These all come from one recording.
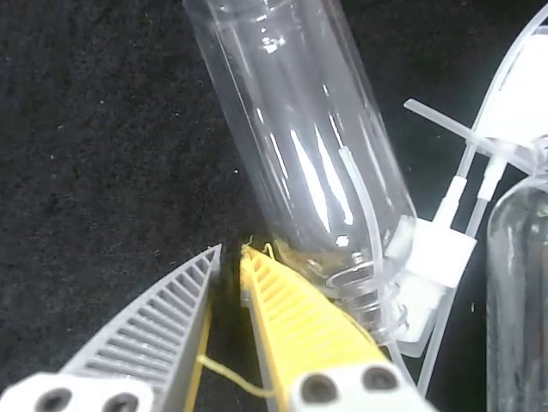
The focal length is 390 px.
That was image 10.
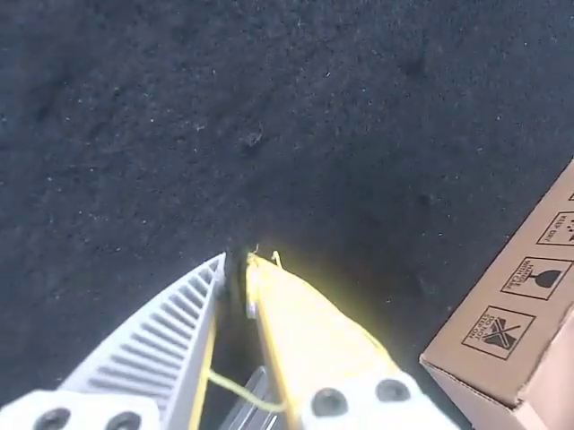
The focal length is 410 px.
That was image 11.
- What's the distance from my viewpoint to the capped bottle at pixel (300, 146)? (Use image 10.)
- 4.7 inches.
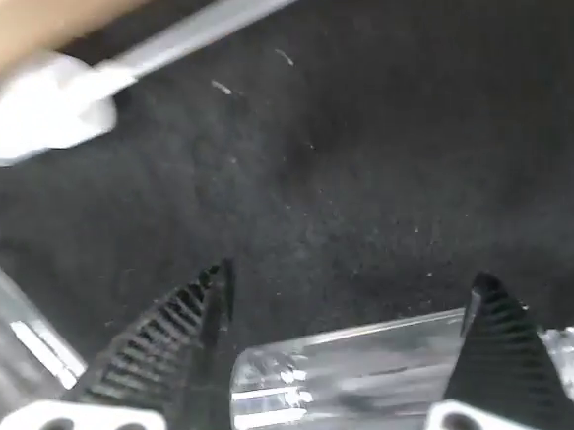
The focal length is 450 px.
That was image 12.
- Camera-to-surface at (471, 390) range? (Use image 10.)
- 5.6 inches.
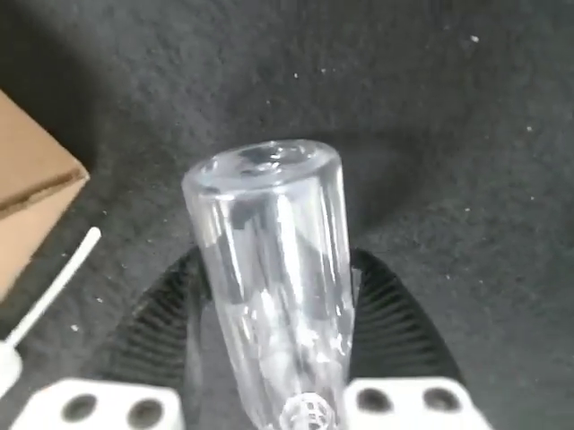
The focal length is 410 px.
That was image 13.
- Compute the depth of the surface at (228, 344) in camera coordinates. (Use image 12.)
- 6.9 inches.
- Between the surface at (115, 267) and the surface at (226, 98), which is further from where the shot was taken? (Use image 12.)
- The surface at (115, 267).
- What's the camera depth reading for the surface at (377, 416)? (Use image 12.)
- 6.7 inches.
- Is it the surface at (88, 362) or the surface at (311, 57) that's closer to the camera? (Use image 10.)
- The surface at (88, 362).
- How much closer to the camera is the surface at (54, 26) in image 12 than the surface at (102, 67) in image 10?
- 0.8 inches.
